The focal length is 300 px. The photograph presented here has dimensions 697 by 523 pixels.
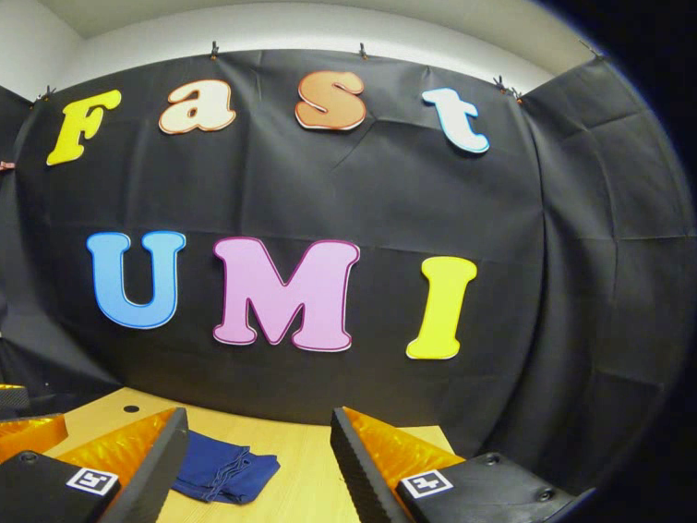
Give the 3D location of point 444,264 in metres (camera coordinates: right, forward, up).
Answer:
(0.261, 0.768, -0.006)

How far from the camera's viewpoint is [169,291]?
0.690 meters

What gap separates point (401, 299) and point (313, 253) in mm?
267

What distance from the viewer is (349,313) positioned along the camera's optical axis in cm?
75.8

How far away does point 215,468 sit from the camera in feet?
1.543

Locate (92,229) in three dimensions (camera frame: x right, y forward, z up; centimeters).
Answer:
(-74.7, 63.4, 12.8)

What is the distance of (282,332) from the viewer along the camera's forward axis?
736 mm

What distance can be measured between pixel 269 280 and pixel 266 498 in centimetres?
59.7

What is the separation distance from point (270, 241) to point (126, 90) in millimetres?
783

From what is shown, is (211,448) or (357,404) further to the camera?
(357,404)

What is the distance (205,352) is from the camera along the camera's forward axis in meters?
0.738

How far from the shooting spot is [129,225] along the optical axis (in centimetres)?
66.1

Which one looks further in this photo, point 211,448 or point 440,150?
point 440,150

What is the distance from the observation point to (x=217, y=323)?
726mm

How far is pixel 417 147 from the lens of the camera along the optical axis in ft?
2.416

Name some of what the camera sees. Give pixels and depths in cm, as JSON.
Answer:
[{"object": "jeans", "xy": [223, 477], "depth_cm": 44.9}]

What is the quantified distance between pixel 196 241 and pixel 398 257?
52.9 cm
